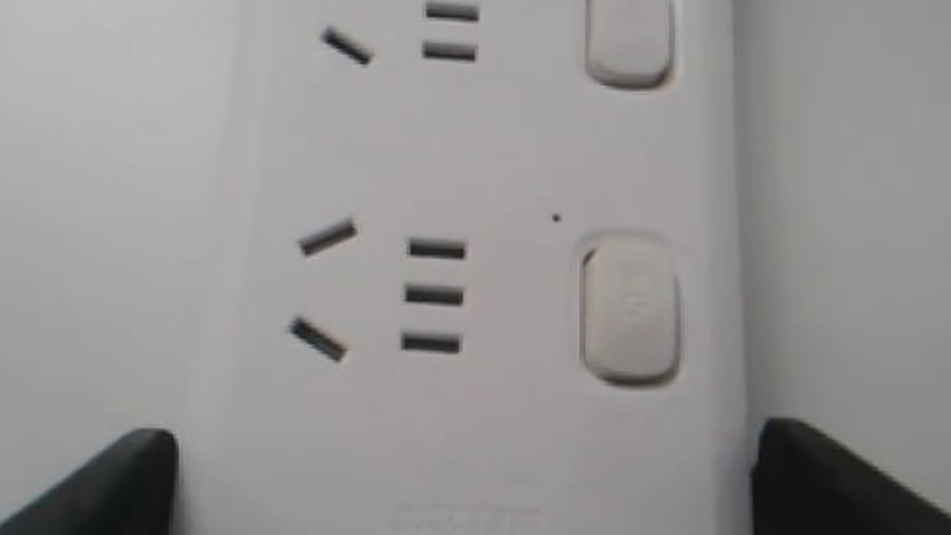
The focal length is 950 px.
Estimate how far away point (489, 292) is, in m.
0.119
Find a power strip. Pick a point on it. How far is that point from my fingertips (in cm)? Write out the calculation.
Where the fingertips would meet: pixel (469, 532), depth ~ 12.0 cm
Power strip: pixel (465, 500), depth ~ 11.1 cm
Forward = object depth - fingertip depth = 11.1 - 12.0 = -0.9 cm
Right of the fingertips ~ -0.1 cm
Down from the fingertips ~ -0.6 cm
Straight-line distance = sqrt(forward**2 + right**2 + down**2) = sqrt((-0.9)**2 + (-0.1)**2 + (-0.6)**2) = 1.1 cm
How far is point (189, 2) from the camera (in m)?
0.162
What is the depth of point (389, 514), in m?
0.110
